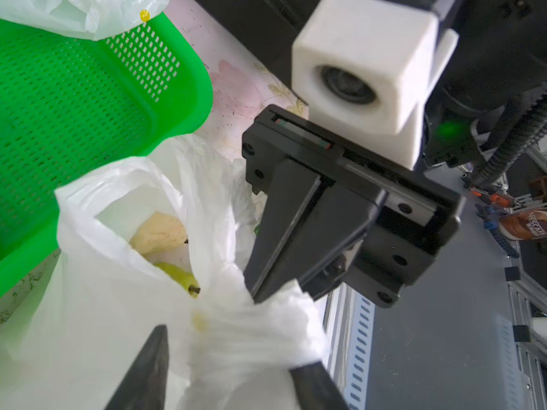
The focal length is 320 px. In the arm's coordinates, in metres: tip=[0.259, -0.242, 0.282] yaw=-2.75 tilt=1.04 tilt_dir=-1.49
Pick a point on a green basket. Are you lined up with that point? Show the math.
Green basket: pixel (49, 105)
Where the gripper would land if lowered straight down: (227, 341)
Offset right in the image ≈ -0.095 m
Offset up in the image ≈ 0.224 m
Image right, in the arm's axes = (cos(yaw), sin(yaw)) = (cos(-2.75), sin(-2.75)) = (-0.924, -0.382)
Image up, in the arm's axes = (-sin(yaw), cos(yaw)) = (0.382, -0.924)
Move = offset right × image right + offset up × image up = -0.095 × (-0.924, -0.382) + 0.224 × (0.382, -0.924) = (0.173, -0.171) m
Goal = tip + move = (0.259, -0.242) + (0.173, -0.171) = (0.432, -0.413) m
Distance to move = √(0.173² + (-0.171)²) = 0.243 m
Lined up (within 0.02 m)? 0.243 ≥ 0.02, so no
